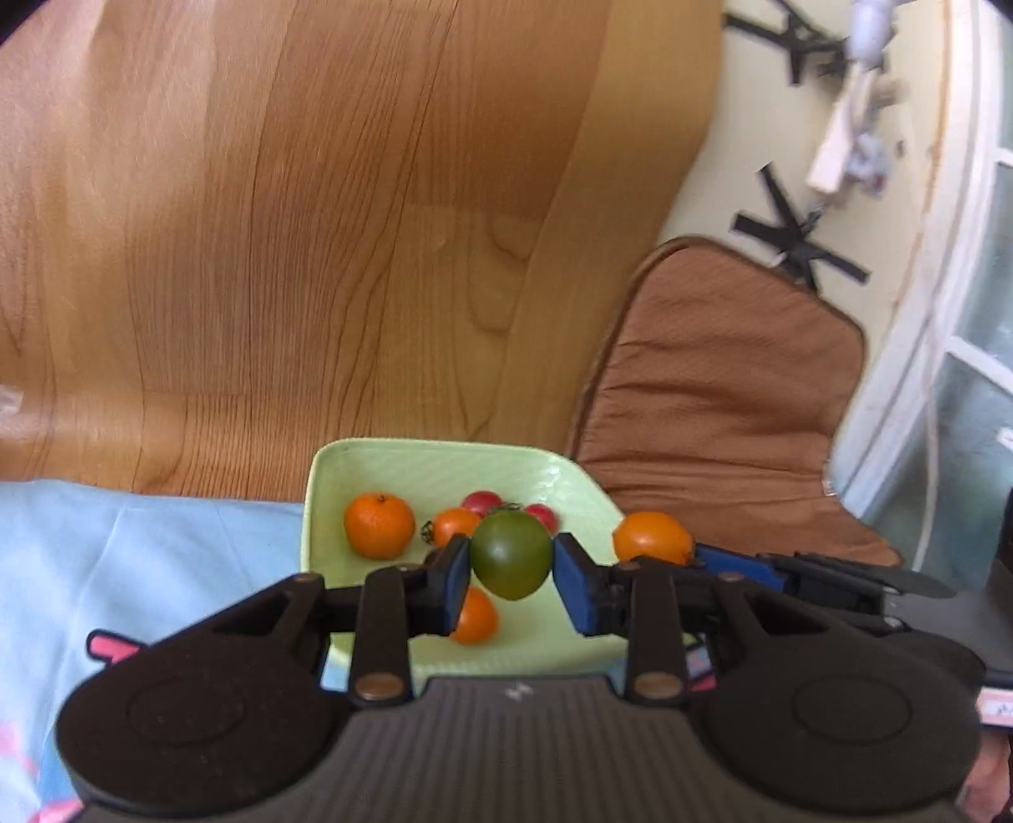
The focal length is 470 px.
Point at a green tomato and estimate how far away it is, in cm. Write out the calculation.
Location: (511, 547)
Edges: (511, 511), (511, 599)
Size in the image = 599 - 511 = 88 px
Actual size ≈ 2.7 cm
Depth = focal length × actual size / size in the image = 470 × 2.7 / 88 = 14.4 cm
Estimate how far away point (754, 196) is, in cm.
31.7
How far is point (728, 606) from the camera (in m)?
0.083
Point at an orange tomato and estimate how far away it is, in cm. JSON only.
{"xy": [378, 521], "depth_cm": 24.5}
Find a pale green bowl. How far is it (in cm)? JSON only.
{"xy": [420, 464], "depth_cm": 29.5}
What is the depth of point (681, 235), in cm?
31.7
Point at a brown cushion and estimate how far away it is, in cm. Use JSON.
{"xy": [726, 375], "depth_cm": 37.5}
